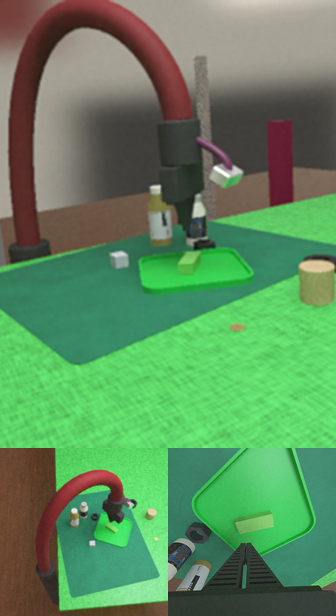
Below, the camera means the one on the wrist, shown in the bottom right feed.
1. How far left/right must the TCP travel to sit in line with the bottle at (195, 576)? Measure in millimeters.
The side-to-side move that centers the gripper on the bottle at (195, 576) is 123 millimeters to the left.
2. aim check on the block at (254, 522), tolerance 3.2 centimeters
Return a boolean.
true
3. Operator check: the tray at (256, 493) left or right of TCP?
The lateral correction needed for the tray at (256, 493) is to the right.
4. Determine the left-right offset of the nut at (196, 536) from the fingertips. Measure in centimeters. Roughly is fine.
The side offset from the fingertips to the nut at (196, 536) works out to 11 centimeters to the left.
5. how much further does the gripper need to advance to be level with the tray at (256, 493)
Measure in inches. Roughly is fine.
The axial distance from the jaws to the tray at (256, 493) is 3 inches.
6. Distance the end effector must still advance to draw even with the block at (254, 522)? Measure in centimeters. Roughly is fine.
The fingertips would draw even with the block at (254, 522) after a forward move of 5 centimeters.
